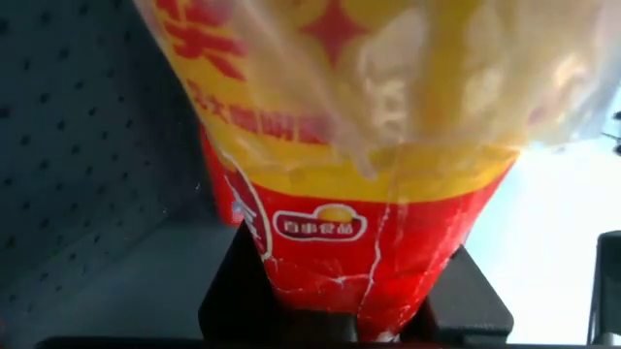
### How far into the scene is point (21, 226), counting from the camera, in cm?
25 cm.

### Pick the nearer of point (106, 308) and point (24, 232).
Point (24, 232).

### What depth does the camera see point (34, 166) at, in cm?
24 cm.

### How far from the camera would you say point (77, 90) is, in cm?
25 cm.

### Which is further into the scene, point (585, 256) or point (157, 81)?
Point (585, 256).

